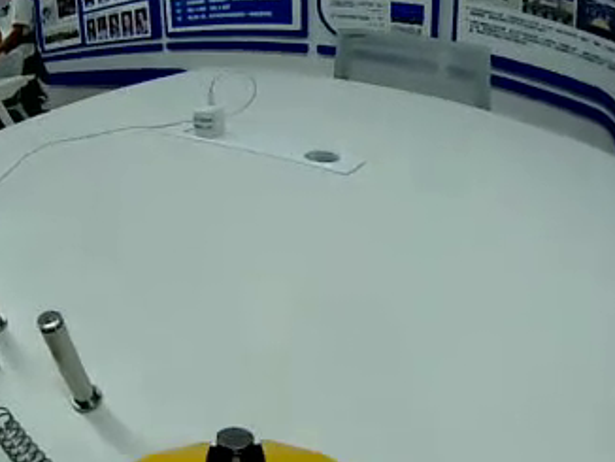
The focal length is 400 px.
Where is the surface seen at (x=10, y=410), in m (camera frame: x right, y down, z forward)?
(-0.151, 0.093, 0.148)

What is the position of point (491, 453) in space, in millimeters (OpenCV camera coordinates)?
(94, 104, 157)

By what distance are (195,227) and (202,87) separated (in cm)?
65.1

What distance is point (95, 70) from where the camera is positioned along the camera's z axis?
10.633 feet

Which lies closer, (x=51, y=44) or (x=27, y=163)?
(x=27, y=163)

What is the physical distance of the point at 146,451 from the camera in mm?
147

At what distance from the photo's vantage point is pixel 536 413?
175mm

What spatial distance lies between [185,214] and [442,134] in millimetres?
450

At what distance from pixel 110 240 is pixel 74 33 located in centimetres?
407.7

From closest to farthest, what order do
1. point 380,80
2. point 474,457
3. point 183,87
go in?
point 474,457 → point 183,87 → point 380,80

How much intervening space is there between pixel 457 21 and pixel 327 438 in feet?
6.864

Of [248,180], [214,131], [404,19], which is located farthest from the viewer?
[404,19]

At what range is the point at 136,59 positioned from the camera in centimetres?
291.5

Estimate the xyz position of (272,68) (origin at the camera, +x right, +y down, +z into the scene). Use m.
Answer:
(-0.193, -1.038, 2.390)

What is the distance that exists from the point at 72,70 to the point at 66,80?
0.647 feet

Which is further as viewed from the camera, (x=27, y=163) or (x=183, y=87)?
(x=183, y=87)

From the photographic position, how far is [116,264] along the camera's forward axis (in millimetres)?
266

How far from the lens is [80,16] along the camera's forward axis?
9.791 ft

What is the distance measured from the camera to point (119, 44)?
2929 mm

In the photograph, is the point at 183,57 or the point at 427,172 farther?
the point at 183,57

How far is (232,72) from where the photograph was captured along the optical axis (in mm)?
1063

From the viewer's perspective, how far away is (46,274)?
0.250 m

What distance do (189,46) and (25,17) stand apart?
1.236 metres
